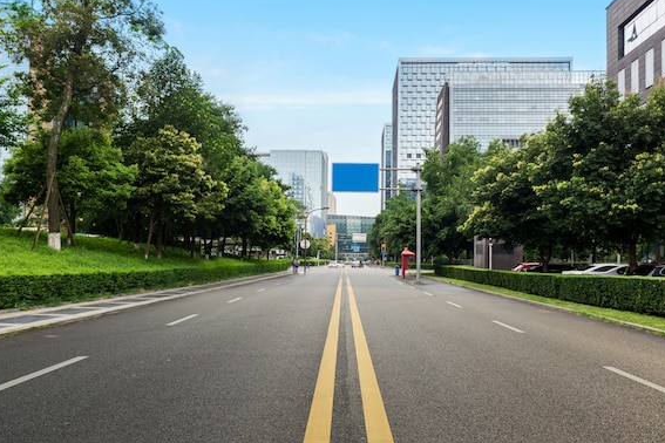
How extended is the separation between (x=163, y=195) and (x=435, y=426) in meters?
25.9

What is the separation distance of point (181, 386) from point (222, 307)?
10179mm

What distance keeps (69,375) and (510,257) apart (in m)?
47.0

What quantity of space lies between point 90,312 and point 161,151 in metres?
16.6

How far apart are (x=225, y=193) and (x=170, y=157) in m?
5.40

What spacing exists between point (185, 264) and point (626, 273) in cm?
2551

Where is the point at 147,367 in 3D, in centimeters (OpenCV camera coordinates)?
(-254, 200, 693)

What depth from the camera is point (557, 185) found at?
19.9m

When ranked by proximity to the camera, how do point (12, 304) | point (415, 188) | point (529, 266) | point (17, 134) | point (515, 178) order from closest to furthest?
point (12, 304)
point (17, 134)
point (515, 178)
point (415, 188)
point (529, 266)

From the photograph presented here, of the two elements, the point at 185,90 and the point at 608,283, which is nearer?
the point at 608,283

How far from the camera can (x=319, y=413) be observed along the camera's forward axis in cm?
481

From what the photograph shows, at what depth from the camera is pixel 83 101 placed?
25.8 metres

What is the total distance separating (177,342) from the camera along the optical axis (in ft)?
29.6

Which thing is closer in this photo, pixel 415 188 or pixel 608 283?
pixel 608 283

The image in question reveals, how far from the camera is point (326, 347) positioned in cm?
854

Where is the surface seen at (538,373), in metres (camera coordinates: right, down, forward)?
(2.77, 2.04, 6.77)

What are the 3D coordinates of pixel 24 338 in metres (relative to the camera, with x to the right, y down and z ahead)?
(-5.93, 2.24, 9.74)

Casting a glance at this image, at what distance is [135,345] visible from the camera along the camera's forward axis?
8.82 m

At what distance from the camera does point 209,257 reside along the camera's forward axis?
46674mm

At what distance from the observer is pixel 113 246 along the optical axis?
30.7 m

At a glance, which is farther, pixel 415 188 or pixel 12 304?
pixel 415 188

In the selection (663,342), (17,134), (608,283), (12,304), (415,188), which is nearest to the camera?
(663,342)

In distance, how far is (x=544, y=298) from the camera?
21741mm
